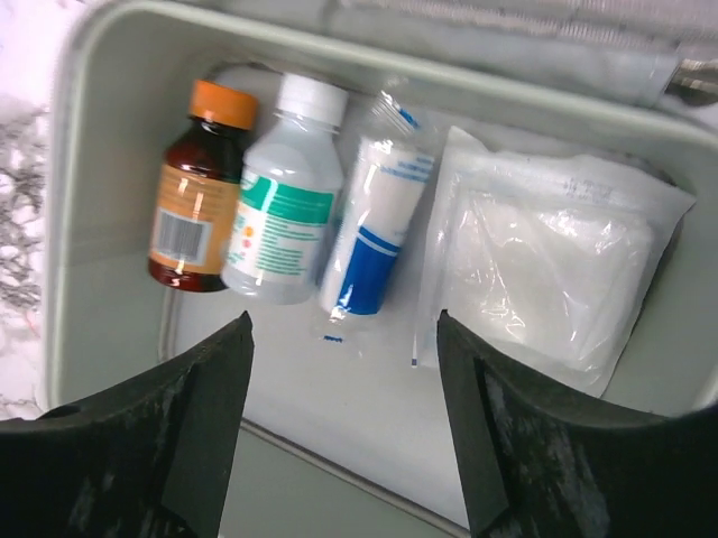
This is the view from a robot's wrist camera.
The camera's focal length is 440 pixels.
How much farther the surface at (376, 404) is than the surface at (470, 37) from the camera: 115 millimetres.
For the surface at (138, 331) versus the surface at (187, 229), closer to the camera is the surface at (187, 229).
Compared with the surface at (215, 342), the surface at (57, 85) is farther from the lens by 55 millimetres.
